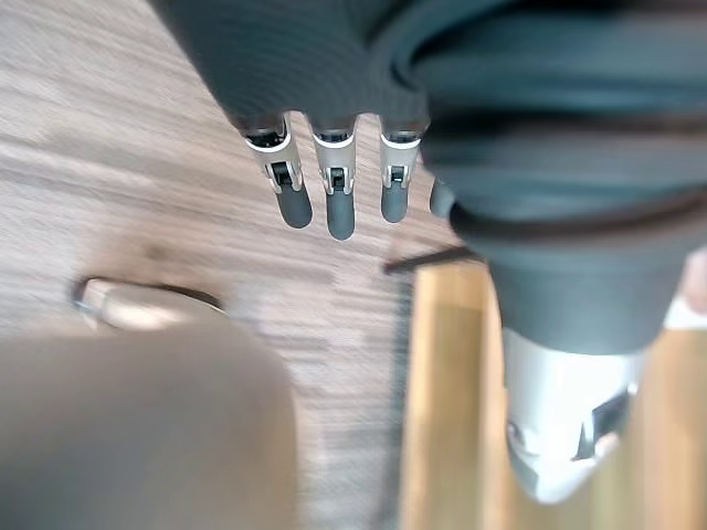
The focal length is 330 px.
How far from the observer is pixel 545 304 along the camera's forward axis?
63 millimetres

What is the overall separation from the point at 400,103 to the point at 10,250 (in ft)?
1.914

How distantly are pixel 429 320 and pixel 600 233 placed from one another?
1.795ft

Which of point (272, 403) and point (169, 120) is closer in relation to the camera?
point (272, 403)

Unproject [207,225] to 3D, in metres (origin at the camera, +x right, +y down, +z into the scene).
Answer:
(-0.246, -0.077, 0.525)

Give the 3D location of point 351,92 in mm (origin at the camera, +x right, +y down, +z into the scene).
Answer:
(-2, -40, 74)

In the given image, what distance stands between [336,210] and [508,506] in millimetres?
439

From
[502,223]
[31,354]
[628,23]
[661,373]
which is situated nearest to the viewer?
[628,23]

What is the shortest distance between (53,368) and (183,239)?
1.427 ft

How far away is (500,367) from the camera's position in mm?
448

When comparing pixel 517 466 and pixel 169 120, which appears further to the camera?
pixel 169 120

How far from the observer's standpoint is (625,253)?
0.168ft

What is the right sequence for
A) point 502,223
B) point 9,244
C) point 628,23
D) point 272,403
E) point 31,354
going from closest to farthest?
point 628,23, point 502,223, point 31,354, point 272,403, point 9,244

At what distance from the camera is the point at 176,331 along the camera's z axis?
0.524 feet

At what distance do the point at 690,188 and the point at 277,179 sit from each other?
13.6cm

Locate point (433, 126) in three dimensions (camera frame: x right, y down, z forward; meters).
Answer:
(0.013, -0.028, 0.063)

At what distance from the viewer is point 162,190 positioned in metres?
0.502

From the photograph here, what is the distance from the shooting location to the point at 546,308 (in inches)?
2.47

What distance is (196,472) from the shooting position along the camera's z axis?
0.144m

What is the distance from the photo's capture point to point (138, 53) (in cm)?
49.7

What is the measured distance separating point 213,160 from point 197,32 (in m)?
0.534

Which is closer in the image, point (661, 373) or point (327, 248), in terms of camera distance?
point (661, 373)

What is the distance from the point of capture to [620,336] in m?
0.060
